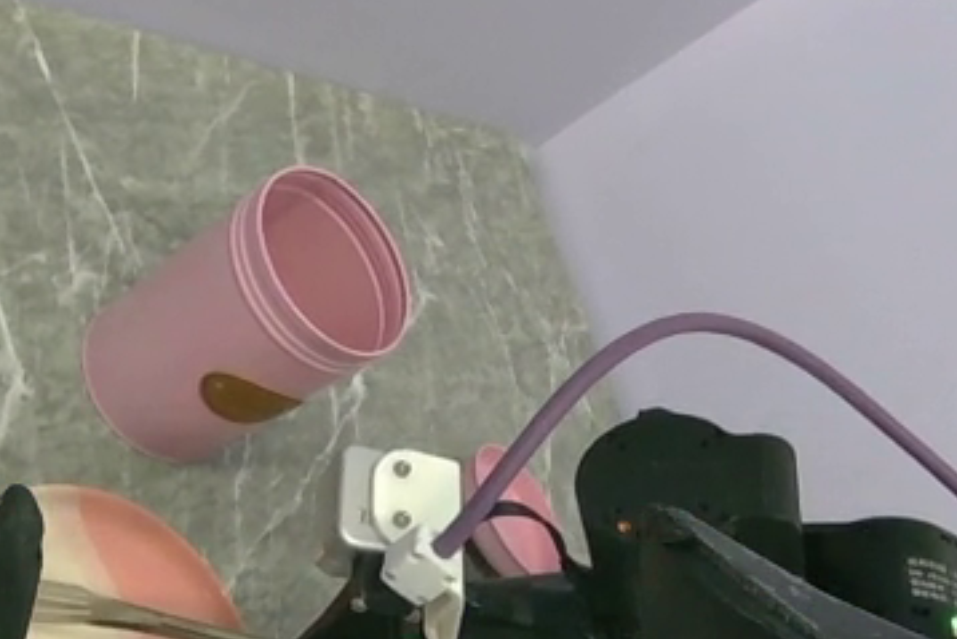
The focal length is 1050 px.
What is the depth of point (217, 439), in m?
0.581
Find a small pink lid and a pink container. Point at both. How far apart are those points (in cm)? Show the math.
Small pink lid: at (519, 546), depth: about 79.5 cm
Pink container: at (282, 300), depth: about 48.8 cm
Gap across the image: about 21.9 cm
Depth gap = 79.5 - 48.8 = 30.7 cm
Distance = sqrt(gap across the image^2 + depth gap^2) = sqrt(21.9^2 + 30.7^2) = 37.7 cm
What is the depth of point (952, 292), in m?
0.875
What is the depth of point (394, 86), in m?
0.920
